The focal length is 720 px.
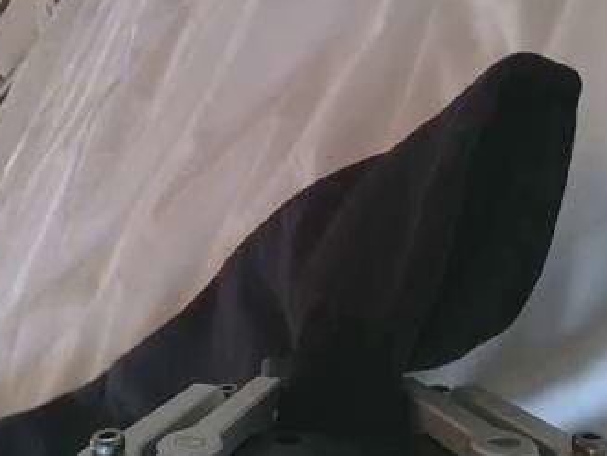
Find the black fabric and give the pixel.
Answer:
(416, 236)

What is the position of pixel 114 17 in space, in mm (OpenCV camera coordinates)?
(-252, -282, 949)

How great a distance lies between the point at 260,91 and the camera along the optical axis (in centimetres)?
45.9

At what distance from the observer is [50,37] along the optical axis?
1.30 m

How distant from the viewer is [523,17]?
0.990ft

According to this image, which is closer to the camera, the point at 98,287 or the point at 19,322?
the point at 98,287

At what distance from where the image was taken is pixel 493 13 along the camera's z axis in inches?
12.59

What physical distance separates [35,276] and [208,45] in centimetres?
23.1

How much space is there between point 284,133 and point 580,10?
0.18m

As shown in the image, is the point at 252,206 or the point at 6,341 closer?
the point at 252,206

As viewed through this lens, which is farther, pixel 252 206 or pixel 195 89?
pixel 195 89

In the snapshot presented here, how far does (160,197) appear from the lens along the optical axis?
0.47 metres

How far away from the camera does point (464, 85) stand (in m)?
0.31

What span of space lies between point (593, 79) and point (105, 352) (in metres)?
0.29

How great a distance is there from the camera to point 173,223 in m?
0.43

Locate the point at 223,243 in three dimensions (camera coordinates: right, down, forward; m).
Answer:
(-0.043, 0.008, 0.385)

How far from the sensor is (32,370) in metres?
0.47

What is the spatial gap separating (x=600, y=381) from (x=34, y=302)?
43.1cm
